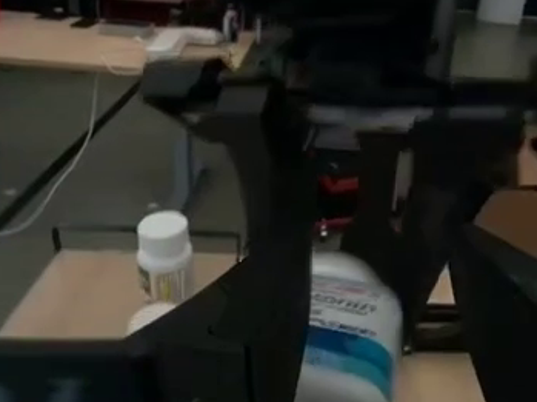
**Question:** Is the white bottle at (x=163, y=256) left or right of the gripper, and by how much?
**Answer:** left 17.3 centimetres

**Question:** How far left or right, up or down, and forward or back must the fingertips move to reach the blue label at (x=345, y=351)?
**Answer:** left 1.0 centimetres, down 4.5 centimetres and forward 2.0 centimetres

**Question:** How far does the hand need to go straight ahead to be even with the white bottle at (x=163, y=256)?
**Answer:** 29.5 centimetres

**Question:** Which vertical way does the arm shift, in its camera's picture, to aim straight at the white bottle at (x=163, y=256)?
**Answer:** down

